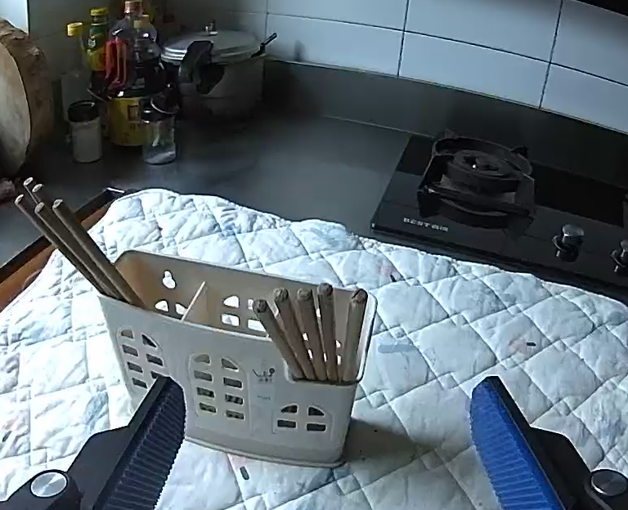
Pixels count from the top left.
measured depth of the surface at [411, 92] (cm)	106.2
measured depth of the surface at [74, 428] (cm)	38.8
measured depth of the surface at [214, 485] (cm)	36.2
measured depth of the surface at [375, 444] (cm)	40.7
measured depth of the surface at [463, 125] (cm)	106.0
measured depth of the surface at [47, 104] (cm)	73.4
